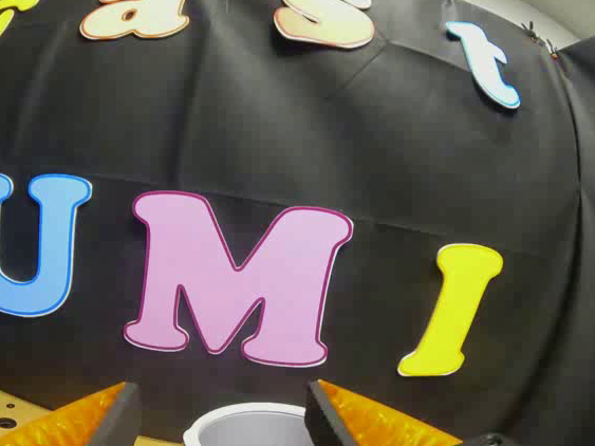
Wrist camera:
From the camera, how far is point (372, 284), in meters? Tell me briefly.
It's 0.550 meters away.
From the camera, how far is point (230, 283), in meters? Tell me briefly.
It's 0.513 meters away.
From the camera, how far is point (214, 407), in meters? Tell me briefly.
It's 0.540 meters away.
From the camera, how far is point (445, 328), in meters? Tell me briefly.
It's 0.573 meters away.
